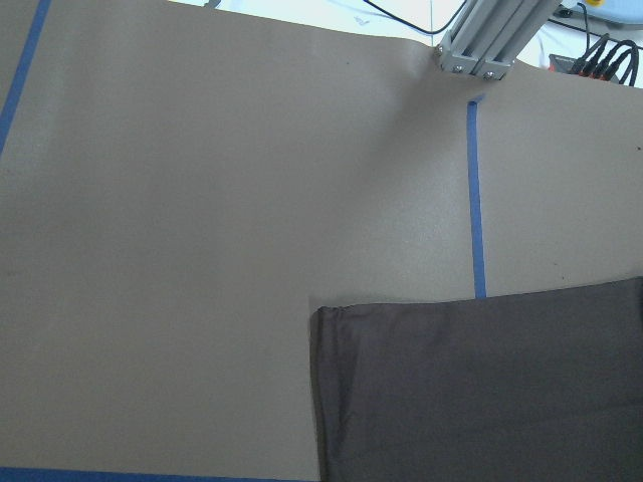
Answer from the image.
Operator: Need depth of the surface at (377, 374) from the camera. Measure in millimeters. Just the number.
Robot: 356
Operator: how much further is the surface at (50, 31) than the surface at (269, 401) from the cam
Measure in millimeters. Just the number.
Robot: 65
Operator: I'd like the distance from the camera to the surface at (580, 223). Measure in millimeters. Just the number.
Robot: 435
Operator: What's the camera depth reading for the surface at (62, 203) (millimeters)? Just the number.
Robot: 359
Operator: Estimate the extra distance from the camera to the surface at (489, 241) compared with the surface at (314, 340). Measure in millimeters. Just the number.
Robot: 55
